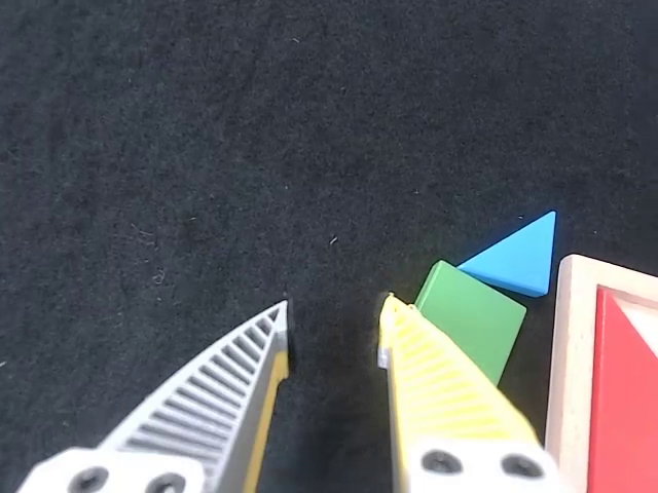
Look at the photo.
I need to know which of the spot at pixel x=88, y=429 and the spot at pixel x=278, y=362 is farther from the camera. Answer in a sentence.

The spot at pixel x=88, y=429 is more distant.

Estimate, in the real 3D scene, the distance from the spot at pixel x=88, y=429 to the spot at pixel x=338, y=235. Answer in a sentence.

The distance is about 103 mm.

I'm checking: the spot at pixel x=388, y=81 further than 90 mm from the camera?

yes

In this picture, how far from the camera is the spot at pixel x=393, y=169? Tell me briefly.

Roughly 185 mm.

